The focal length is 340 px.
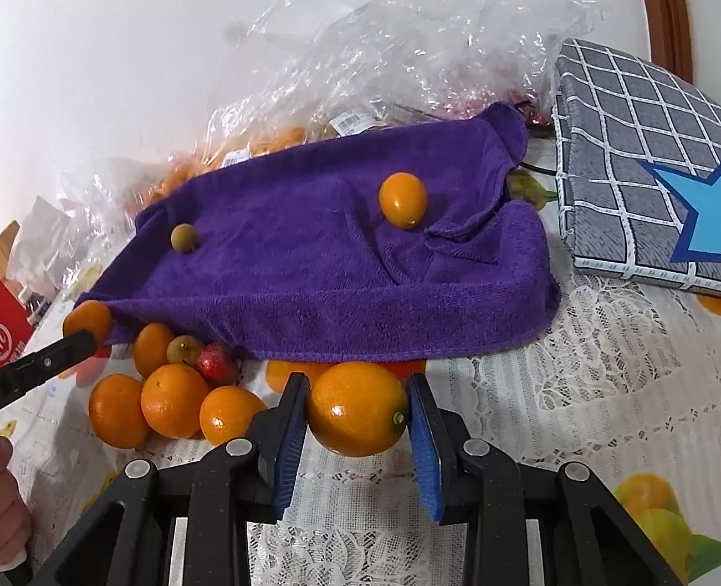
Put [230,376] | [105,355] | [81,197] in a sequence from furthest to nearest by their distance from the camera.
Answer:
[81,197] → [105,355] → [230,376]

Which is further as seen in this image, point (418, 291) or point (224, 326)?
point (224, 326)

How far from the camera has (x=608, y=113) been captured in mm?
199

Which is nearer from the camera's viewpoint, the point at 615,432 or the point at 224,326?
the point at 615,432

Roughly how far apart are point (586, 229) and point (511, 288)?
0.236 ft

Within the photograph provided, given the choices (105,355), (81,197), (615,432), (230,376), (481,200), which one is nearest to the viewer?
(615,432)

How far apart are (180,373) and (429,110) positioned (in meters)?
0.31

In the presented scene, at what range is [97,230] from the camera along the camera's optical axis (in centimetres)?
36.4

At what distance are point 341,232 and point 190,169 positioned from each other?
340 millimetres

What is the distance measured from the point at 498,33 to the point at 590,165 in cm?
14.8

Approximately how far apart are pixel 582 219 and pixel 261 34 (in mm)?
351

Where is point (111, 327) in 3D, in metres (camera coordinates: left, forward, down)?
(0.171, 0.189, 0.023)

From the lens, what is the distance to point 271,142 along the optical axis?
0.36 meters

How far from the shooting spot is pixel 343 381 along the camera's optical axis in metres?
0.11

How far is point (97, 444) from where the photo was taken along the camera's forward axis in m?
0.16

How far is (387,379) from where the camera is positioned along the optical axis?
0.355 feet

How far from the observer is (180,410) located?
0.14 m

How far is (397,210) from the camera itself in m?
0.21

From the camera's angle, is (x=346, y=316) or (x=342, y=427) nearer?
(x=342, y=427)

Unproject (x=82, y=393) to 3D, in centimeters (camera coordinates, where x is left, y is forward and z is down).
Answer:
(22.0, 19.6, 7.9)

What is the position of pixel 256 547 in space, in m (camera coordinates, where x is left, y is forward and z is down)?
(0.042, 0.105, 0.102)

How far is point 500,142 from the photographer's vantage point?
0.700 ft

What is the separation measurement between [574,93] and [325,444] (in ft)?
1.00
